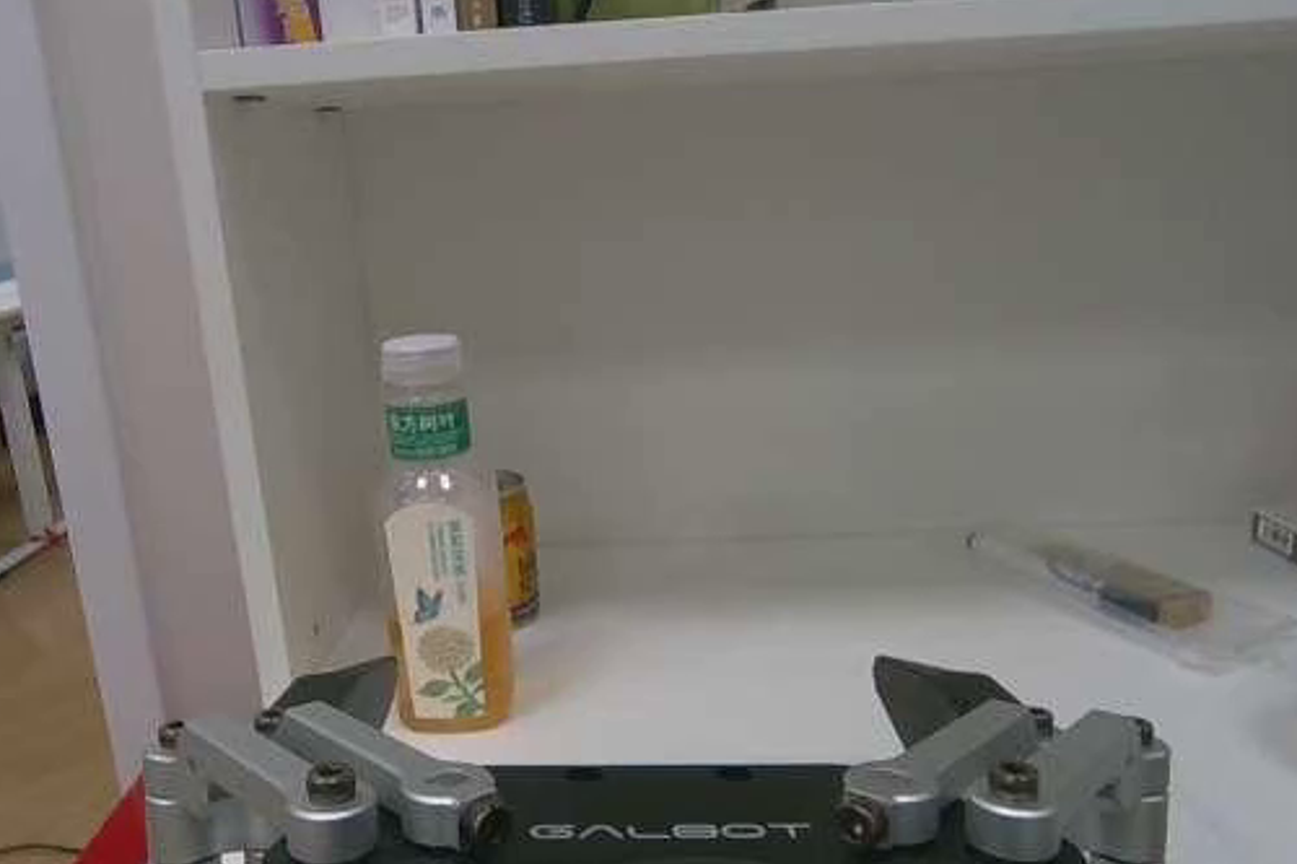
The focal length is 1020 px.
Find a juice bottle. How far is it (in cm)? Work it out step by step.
Pixel: (439, 512)
Opposite edges: (423, 337), (459, 729)
Size in pixels = sqrt((459 - 423)^2 + (729 - 337)^2) = 394 px
Actual size: about 20.2 cm
Depth = focal length * actual size / size in pixels = 1020 * 20.2 / 394 = 52.3 cm
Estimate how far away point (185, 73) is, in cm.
46.9
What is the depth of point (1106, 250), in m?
0.704
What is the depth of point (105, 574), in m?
0.805
